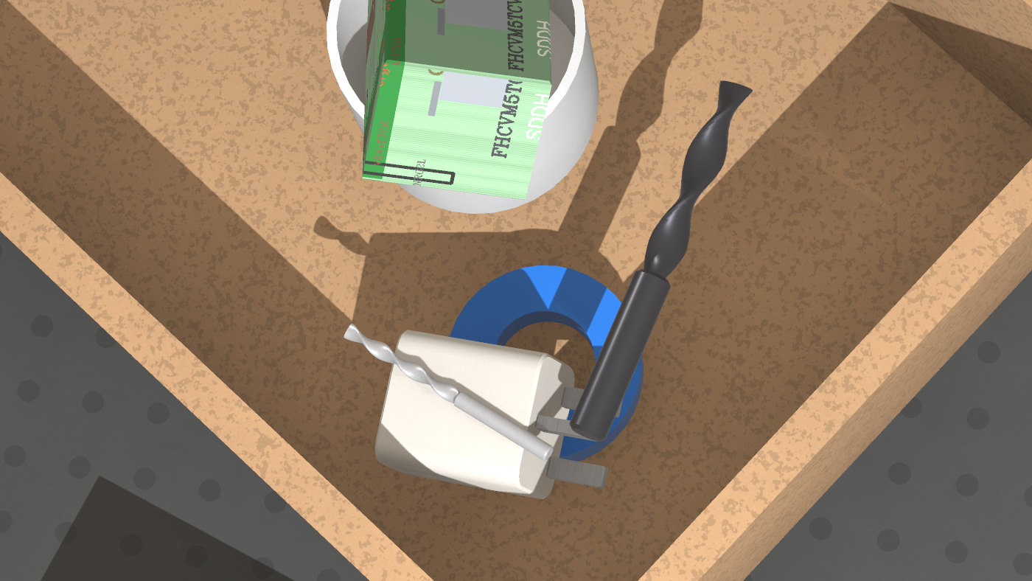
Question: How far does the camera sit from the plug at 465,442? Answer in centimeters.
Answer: 106.3

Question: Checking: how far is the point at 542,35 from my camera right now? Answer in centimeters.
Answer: 95.3

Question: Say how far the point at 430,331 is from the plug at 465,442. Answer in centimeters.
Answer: 7.5

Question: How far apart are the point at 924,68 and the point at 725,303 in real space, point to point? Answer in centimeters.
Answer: 9.9

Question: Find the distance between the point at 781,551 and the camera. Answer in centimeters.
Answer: 111.2

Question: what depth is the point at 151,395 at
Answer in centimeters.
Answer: 113.5

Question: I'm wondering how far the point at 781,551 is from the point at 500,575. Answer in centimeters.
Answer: 8.8

